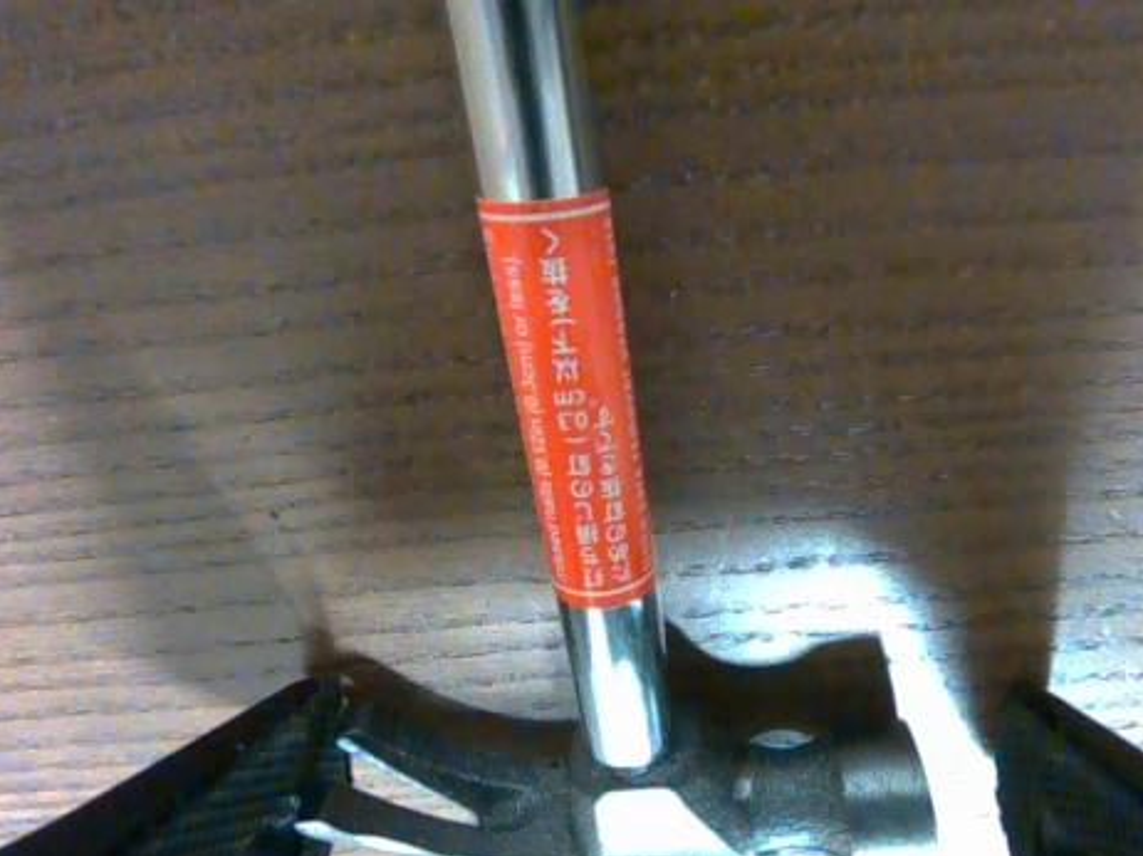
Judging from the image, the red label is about 0.04 m long.
